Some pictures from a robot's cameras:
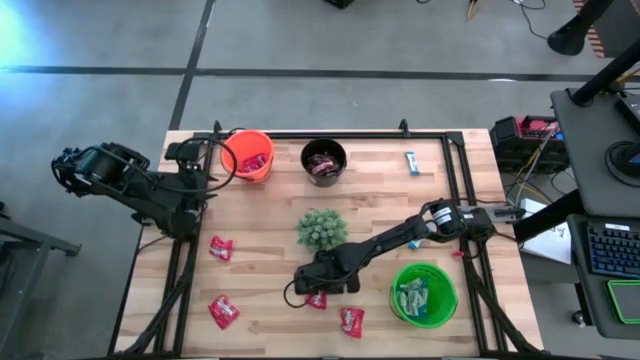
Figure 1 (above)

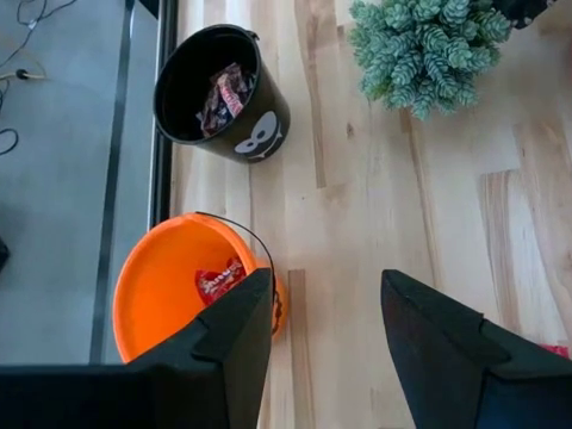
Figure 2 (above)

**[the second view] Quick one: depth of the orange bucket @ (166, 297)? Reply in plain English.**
Around 1.4 ft.

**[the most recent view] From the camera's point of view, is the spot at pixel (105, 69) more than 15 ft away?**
No.

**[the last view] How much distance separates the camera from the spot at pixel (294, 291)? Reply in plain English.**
The spot at pixel (294, 291) sits about 1.5 ft away.

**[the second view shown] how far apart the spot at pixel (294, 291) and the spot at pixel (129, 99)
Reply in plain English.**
My estimate is 6.1 ft.

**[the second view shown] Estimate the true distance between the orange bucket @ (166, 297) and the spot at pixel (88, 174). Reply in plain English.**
5.9 ft

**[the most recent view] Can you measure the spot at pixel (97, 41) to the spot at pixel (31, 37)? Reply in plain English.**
Best guess: 2.2 ft.

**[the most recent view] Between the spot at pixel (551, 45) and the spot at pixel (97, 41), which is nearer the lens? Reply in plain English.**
It's the spot at pixel (551, 45).

